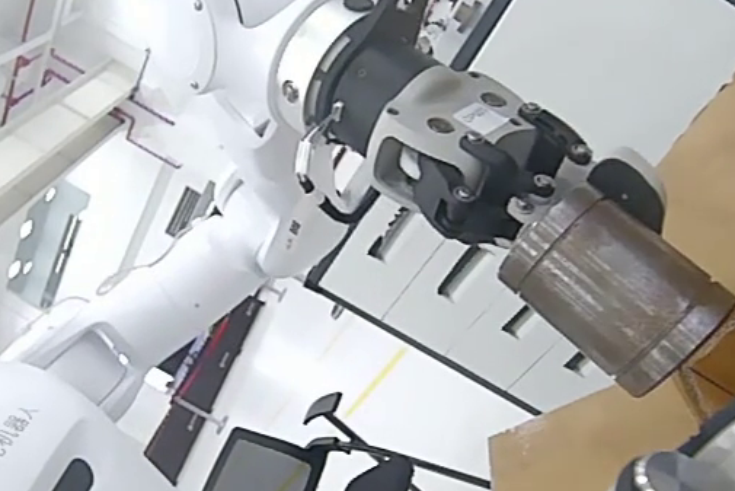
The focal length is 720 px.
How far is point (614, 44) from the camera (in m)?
0.873
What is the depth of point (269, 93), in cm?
37.6
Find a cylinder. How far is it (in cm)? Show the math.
Position in the image: (603, 277)
Endpoints: (568, 340), (656, 235)
Size in the image = sqrt((656 - 568)^2 + (340 - 235)^2) = 137 px
True size ≈ 5.0 cm
Distance = focal length * true size / size in the image = 720 * 5.0 / 137 = 26.3 cm
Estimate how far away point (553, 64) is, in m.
0.897
